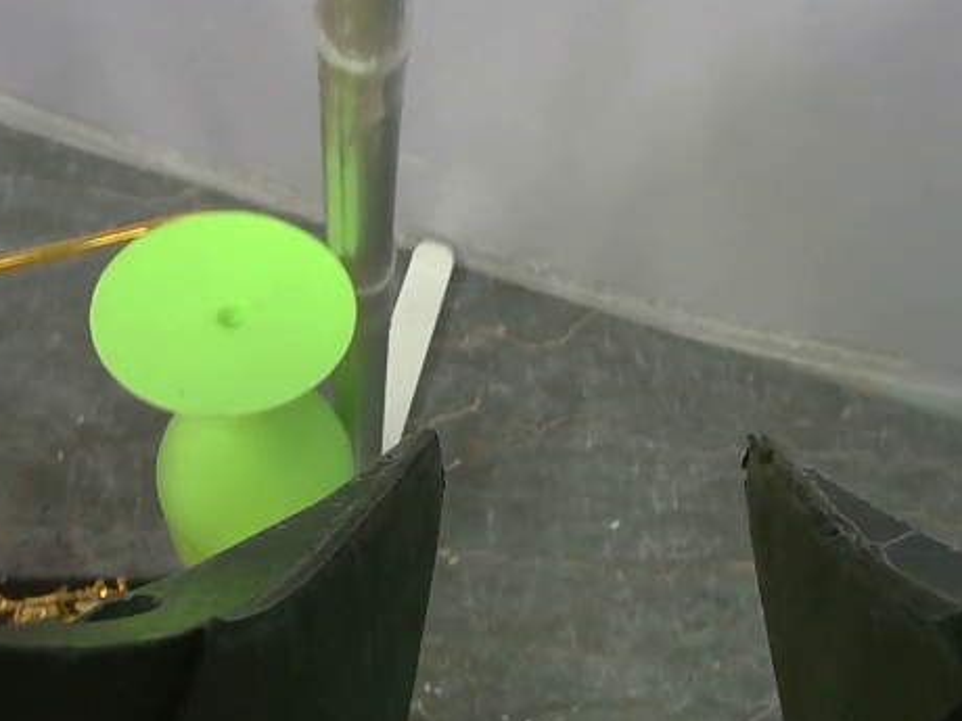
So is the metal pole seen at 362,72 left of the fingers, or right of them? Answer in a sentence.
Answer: Aligning the TCP with the metal pole seen at 362,72 requires a shift to the left.
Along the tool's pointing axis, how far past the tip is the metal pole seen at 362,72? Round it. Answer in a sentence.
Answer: The approach depth from the fingertips to the metal pole seen at 362,72 is about 10 centimetres.
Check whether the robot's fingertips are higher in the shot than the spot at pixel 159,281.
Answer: No.
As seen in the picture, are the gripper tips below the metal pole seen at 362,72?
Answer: Yes.
